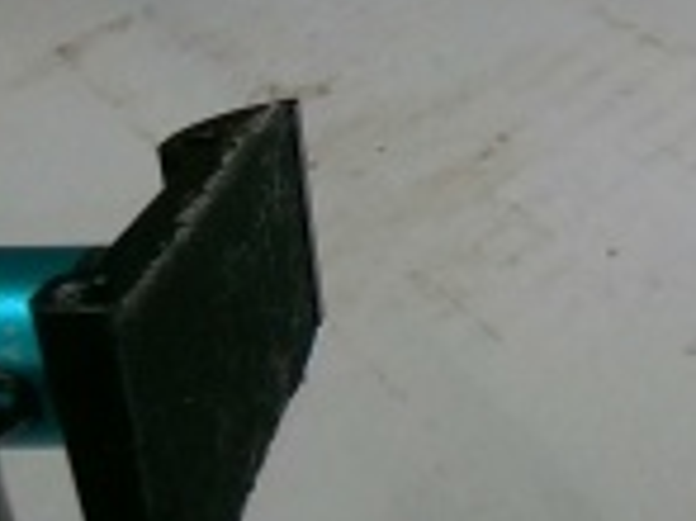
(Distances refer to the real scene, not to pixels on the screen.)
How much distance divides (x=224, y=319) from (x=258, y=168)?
0.016 metres

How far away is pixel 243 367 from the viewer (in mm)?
97

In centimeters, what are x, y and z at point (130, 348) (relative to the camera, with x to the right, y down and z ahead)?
(-1.5, 0.6, 8.0)

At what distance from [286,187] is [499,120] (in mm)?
162

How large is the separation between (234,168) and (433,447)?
4.47 inches

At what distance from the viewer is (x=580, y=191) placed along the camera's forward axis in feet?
0.777

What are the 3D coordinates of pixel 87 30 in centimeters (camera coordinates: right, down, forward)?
(-7.5, -6.9, 32.7)

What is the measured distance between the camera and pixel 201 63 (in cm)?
30.3

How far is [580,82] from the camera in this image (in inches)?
10.41

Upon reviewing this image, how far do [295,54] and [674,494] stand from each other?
0.172 m

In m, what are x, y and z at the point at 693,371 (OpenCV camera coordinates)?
(0.068, 0.022, 0.195)

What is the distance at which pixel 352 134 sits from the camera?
0.877ft

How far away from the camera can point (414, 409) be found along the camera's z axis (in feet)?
0.673

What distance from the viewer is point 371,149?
0.860 feet

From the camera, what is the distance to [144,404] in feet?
0.266

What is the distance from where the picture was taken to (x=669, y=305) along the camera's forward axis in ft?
0.681

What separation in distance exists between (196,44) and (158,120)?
1.33 inches

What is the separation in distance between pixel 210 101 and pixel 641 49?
4.60 inches
